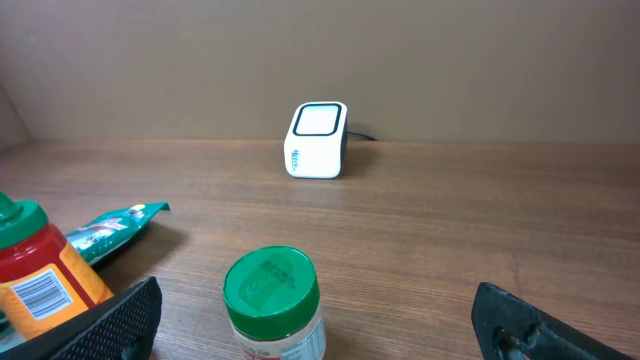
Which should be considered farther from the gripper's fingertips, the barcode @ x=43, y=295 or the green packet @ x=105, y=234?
green packet
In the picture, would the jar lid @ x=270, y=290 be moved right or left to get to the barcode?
left
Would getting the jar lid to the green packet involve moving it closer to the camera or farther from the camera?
farther
